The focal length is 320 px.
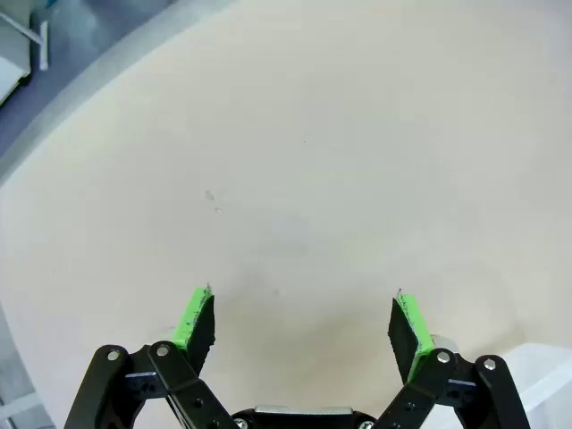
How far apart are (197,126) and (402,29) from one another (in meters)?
0.20

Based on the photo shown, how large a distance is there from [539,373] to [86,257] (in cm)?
41.2

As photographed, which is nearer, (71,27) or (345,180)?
(345,180)

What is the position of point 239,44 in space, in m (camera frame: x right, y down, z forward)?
(-0.035, -0.157, 0.257)

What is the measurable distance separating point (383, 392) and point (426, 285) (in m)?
0.09

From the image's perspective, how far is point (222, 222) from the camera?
0.24 meters

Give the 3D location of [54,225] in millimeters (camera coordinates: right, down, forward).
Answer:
(-206, 4, 250)

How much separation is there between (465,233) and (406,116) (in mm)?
103

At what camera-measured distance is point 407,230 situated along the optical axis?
0.23 m

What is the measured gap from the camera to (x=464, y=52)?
0.23 meters

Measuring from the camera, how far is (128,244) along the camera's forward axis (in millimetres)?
245

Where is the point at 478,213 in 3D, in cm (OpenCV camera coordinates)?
(15.6, -0.6, 22.1)

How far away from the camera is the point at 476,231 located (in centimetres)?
22.0

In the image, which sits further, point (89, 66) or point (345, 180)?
point (89, 66)

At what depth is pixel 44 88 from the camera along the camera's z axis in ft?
3.21

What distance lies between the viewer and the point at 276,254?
238mm

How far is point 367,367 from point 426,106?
0.688ft

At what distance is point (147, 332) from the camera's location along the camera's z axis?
9.25 inches

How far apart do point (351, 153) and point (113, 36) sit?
4.033 ft

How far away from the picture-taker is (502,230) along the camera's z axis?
0.22m
